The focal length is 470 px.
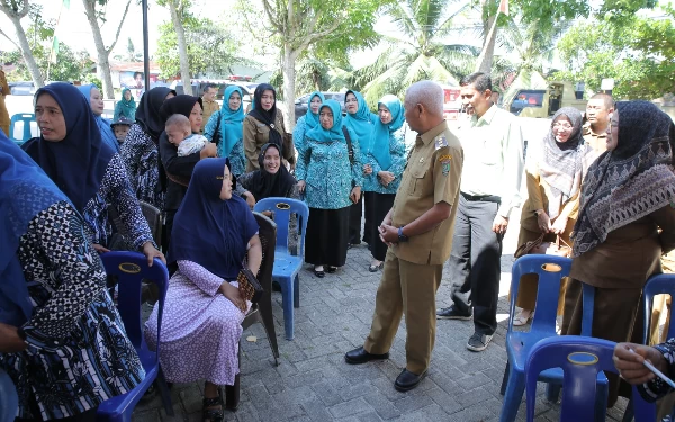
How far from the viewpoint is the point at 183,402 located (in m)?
2.68

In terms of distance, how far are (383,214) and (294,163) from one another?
1211 millimetres

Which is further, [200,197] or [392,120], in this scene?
[392,120]

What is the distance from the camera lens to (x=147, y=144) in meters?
3.57

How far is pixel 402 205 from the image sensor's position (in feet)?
8.98

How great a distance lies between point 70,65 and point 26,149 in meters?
36.0

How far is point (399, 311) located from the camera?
3002 mm

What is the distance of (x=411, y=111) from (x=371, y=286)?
2278mm

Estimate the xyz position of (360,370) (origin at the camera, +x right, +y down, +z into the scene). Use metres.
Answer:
(0.15, 1.04, 3.06)

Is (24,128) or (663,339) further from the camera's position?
(24,128)

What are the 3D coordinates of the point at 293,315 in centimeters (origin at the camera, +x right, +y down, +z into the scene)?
(-33, 77, 344)

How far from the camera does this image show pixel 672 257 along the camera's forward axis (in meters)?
3.21

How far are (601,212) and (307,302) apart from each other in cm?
250

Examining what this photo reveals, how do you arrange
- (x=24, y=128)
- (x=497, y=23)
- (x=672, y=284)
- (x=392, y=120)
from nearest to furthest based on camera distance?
(x=672, y=284), (x=392, y=120), (x=24, y=128), (x=497, y=23)

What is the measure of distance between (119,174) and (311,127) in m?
2.62

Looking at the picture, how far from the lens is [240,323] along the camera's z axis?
8.27ft

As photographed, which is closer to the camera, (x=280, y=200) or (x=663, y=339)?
(x=663, y=339)

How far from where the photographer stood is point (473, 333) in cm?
360

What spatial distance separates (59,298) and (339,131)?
3.52 m

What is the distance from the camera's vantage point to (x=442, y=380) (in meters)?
2.98

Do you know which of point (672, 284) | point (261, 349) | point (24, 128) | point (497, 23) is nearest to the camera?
point (672, 284)

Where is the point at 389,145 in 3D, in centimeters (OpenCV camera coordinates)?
(54, -67, 485)

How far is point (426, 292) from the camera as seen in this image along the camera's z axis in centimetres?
274
